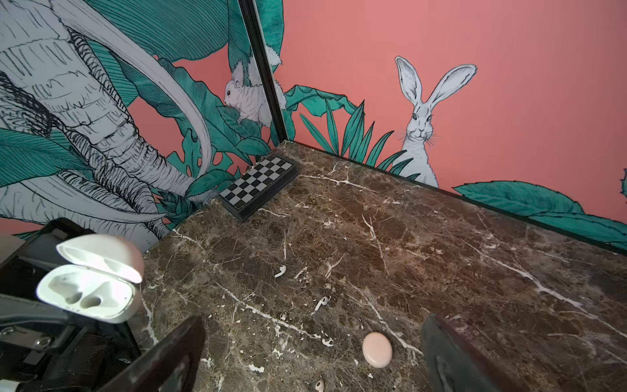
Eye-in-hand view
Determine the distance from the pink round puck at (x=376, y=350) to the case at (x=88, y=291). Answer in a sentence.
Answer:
I get 391mm.
